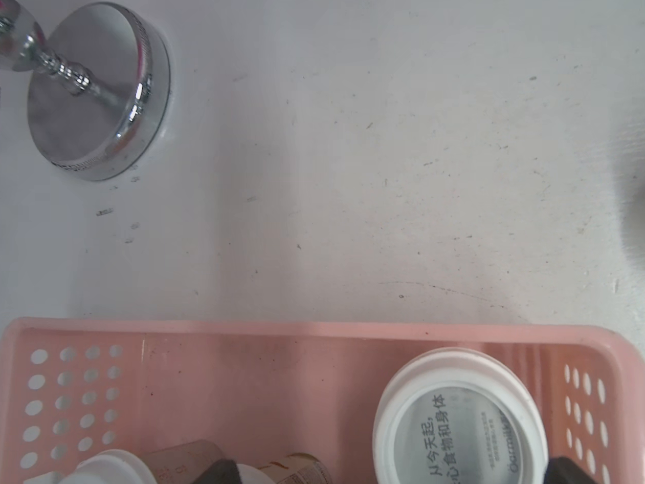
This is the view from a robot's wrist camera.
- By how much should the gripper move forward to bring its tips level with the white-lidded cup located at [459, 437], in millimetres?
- Approx. 32 mm.
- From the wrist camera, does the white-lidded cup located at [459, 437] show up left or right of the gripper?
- Right.
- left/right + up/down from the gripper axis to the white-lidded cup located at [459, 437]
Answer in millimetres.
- 34 mm to the right and 29 mm down.
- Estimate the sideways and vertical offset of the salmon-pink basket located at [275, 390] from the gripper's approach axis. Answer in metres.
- 0.070 m to the left and 0.093 m down.
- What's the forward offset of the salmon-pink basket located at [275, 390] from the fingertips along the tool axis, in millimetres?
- Approx. 120 mm.
